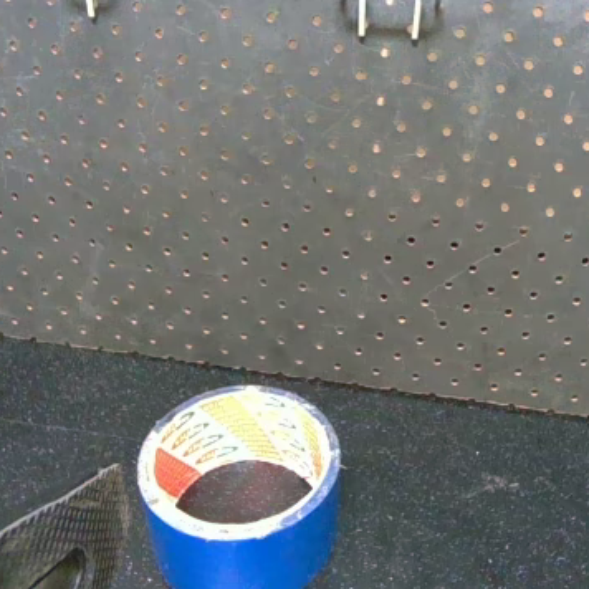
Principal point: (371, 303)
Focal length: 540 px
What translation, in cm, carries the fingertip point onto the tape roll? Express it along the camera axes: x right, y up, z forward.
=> [-7.1, -4.6, 20.1]
